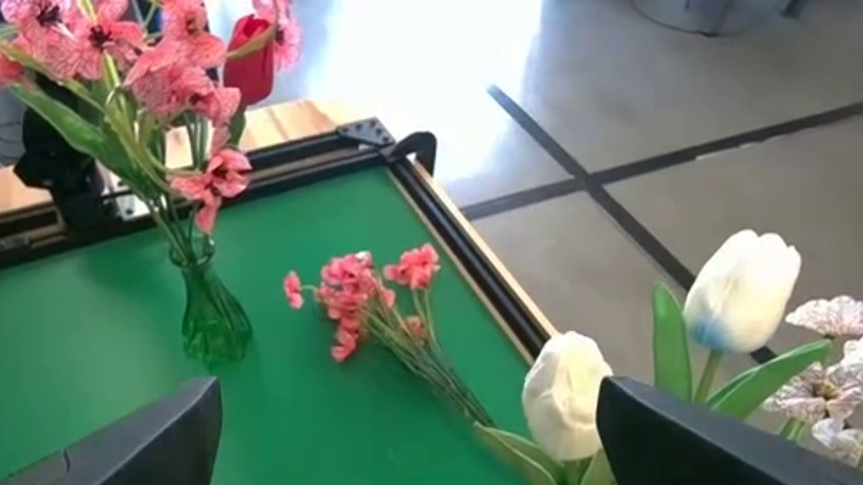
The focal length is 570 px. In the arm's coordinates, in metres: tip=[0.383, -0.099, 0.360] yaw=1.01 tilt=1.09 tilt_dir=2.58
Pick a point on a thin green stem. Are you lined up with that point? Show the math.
Thin green stem: at (713, 352)
Going straight down, the gripper lands: below the picture
Offset right in the picture ≈ 0.126 m
Offset up in the picture ≈ 0.079 m
Picture right, in the arm's axes = (cos(yaw), sin(yaw)) = (cos(1.01), sin(1.01)) = (0.532, 0.847)
Picture up, in the arm's axes = (-sin(yaw), cos(yaw)) = (-0.847, 0.532)
Move = offset right × picture right + offset up × picture up = 0.126 × (0.532, 0.847) + 0.079 × (-0.847, 0.532) = (0.000, 0.149) m
Target = tip + move = (0.383, -0.099) + (0.000, 0.149) = (0.383, 0.050) m
Distance to move = √(0.000² + 0.149²) = 0.149 m
Lined up (within 0.02 m)? 0.149 ≥ 0.02, so no
